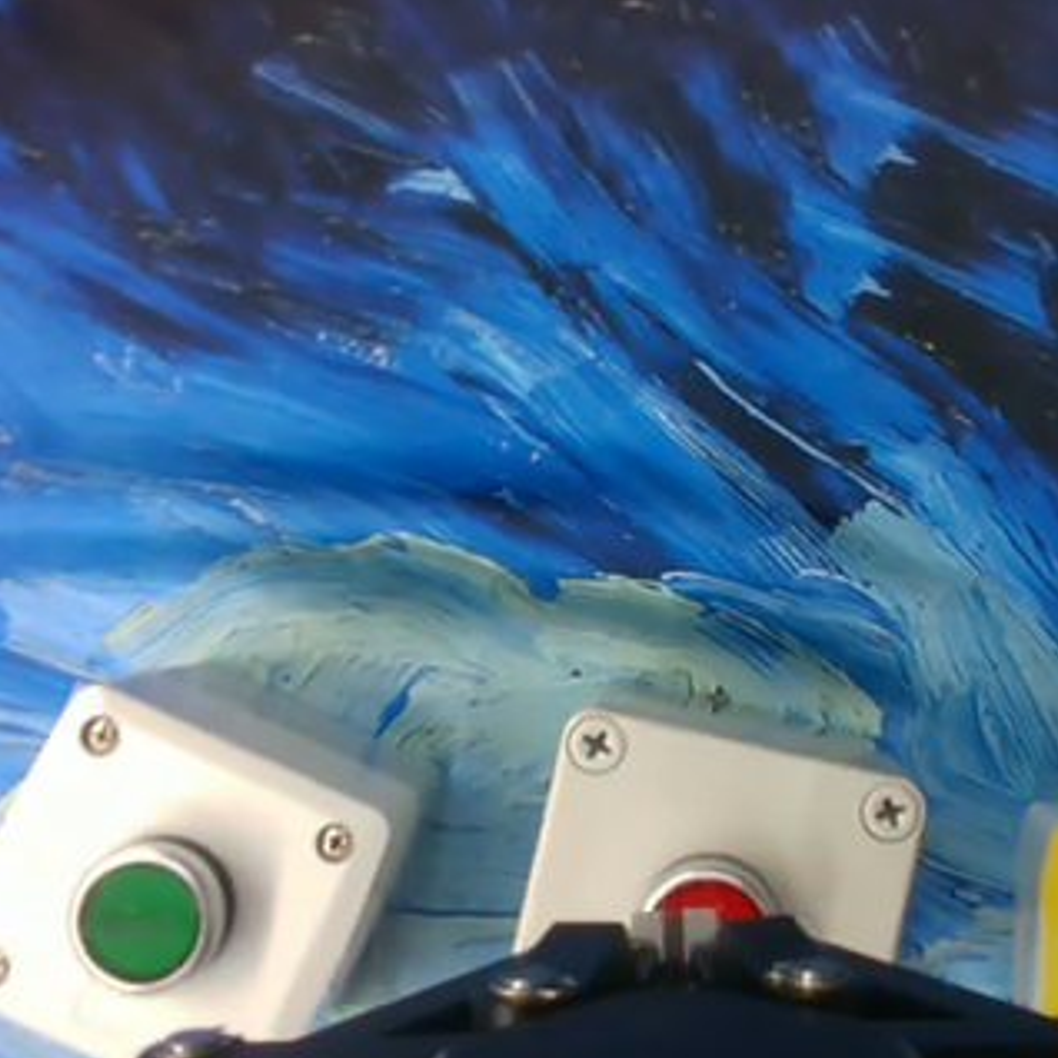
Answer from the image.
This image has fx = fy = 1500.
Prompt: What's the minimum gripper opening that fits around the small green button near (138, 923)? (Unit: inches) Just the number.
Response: 1

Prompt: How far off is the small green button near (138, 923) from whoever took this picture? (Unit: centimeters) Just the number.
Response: 29

